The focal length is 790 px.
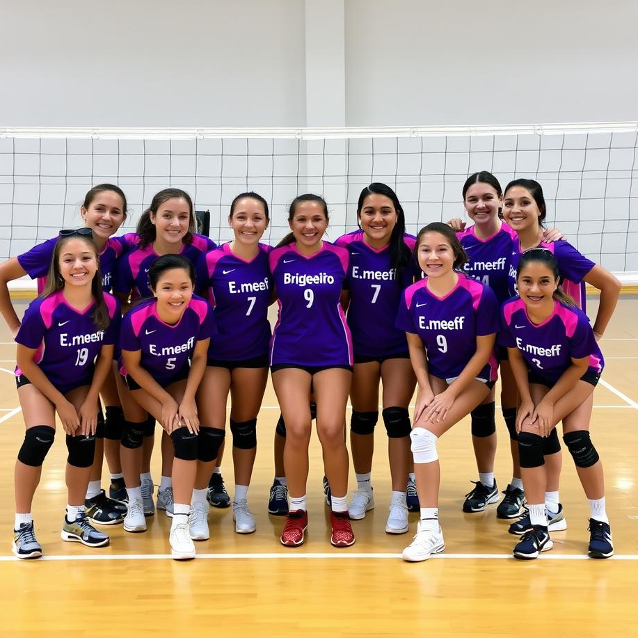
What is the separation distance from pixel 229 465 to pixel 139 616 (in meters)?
1.76

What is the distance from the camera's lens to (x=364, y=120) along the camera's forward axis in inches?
420

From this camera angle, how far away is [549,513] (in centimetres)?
343

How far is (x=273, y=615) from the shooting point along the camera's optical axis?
2.63 metres

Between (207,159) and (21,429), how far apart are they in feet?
20.3

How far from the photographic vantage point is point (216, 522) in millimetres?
3554

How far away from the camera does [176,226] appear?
3426 mm

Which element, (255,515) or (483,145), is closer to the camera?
(255,515)

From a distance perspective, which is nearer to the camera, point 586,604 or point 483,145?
point 586,604

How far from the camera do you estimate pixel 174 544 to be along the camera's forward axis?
3126mm

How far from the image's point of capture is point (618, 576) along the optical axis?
2915 millimetres

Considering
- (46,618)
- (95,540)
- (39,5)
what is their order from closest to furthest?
1. (46,618)
2. (95,540)
3. (39,5)

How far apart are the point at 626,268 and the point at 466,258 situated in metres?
8.16

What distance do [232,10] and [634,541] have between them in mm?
9108

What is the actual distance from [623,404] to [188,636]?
4.00 m

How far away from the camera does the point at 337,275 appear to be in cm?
345

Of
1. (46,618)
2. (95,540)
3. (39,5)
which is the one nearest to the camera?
(46,618)

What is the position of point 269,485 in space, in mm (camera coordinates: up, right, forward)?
(-849, -251, 4027)

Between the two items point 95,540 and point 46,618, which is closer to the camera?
point 46,618

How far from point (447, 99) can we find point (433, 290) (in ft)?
26.2

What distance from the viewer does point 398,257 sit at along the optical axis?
11.4ft

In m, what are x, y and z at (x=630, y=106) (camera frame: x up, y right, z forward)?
(2.87, 4.20, 10.62)

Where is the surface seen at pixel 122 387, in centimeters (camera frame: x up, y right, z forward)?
(-30, -87, 349)
